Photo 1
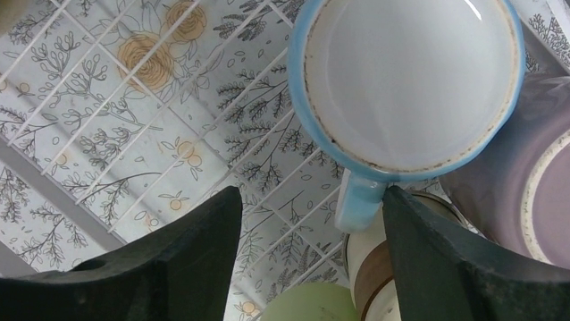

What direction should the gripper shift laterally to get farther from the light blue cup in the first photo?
left
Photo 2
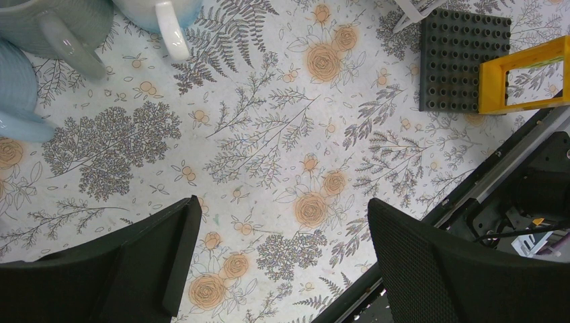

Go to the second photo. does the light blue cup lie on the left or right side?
left
